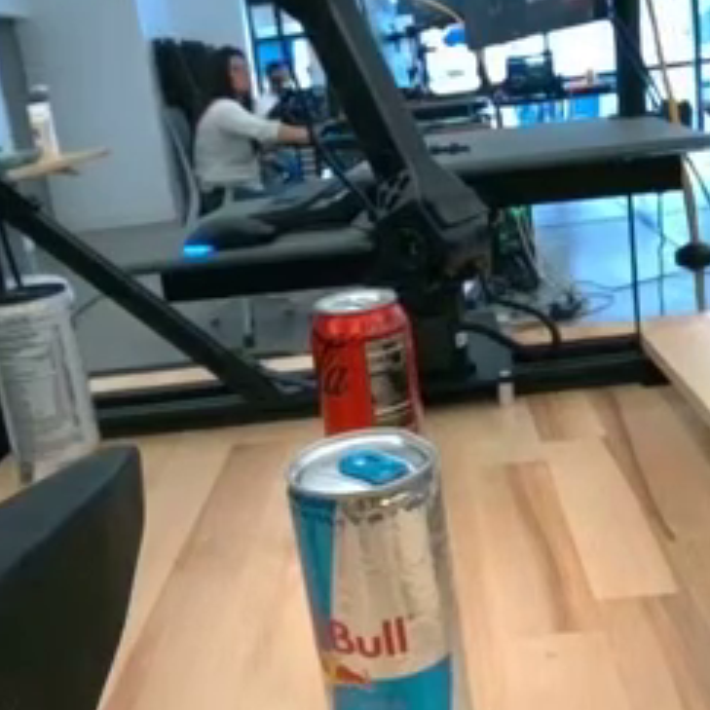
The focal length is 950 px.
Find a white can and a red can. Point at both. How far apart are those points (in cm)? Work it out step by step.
White can: pixel (36, 363), depth ≈ 60.4 cm
Red can: pixel (360, 325), depth ≈ 59.4 cm
Gap in the image plane ≈ 20.8 cm
Depth gap = 60.4 - 59.4 = 1.0 cm
Distance = √(gap in the image plane² + depth gap²) = √(20.8² + 1.0²) = 20.8 cm
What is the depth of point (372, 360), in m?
0.598
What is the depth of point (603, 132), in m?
1.310
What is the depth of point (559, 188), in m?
1.179
